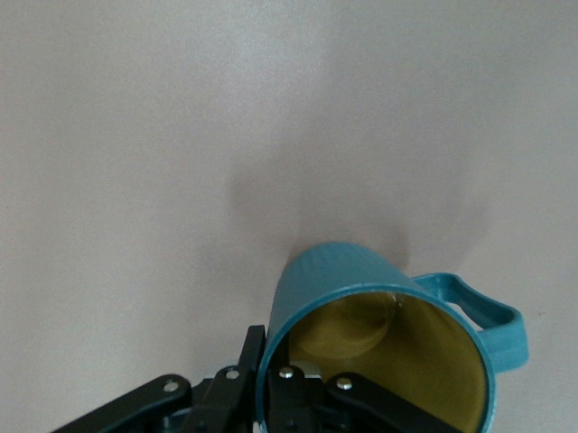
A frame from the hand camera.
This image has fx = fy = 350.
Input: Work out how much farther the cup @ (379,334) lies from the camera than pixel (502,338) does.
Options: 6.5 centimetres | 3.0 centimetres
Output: 6.5 centimetres
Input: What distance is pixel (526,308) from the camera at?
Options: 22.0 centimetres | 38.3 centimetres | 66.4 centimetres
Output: 22.0 centimetres
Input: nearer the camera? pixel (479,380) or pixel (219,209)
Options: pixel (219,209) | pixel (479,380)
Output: pixel (479,380)
